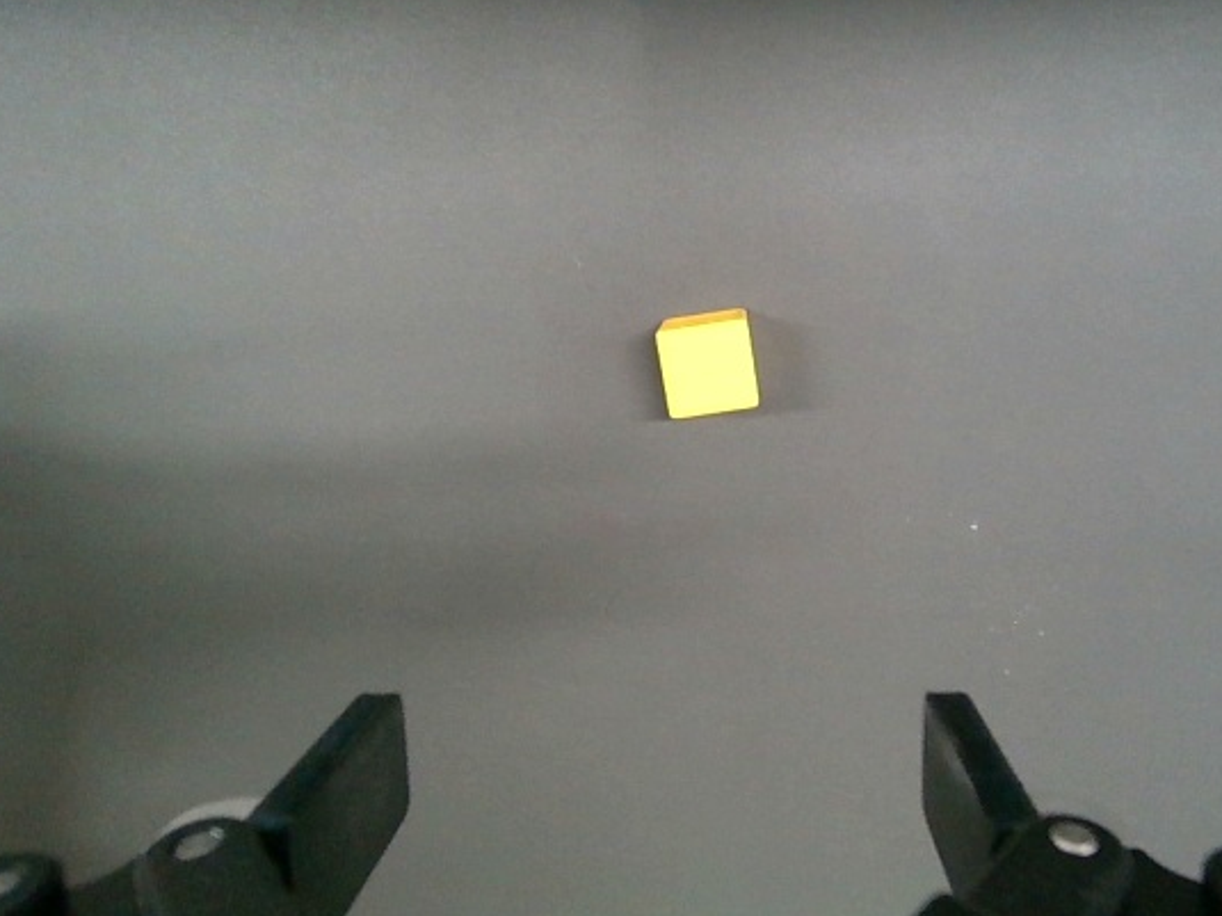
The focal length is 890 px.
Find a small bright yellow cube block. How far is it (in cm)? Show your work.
Position in the image: (706, 352)
Edges: (699, 313), (714, 413)
Span in pixels = sqrt((714 - 699)**2 + (413 - 313)**2) = 101 px
Real span ~ 5.6 cm
Distance from the camera = focal length * real span / span in pixels = 890 * 5.6 / 101 = 49.3 cm
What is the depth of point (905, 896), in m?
0.61
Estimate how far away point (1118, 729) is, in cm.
58.3
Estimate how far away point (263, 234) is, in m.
0.53
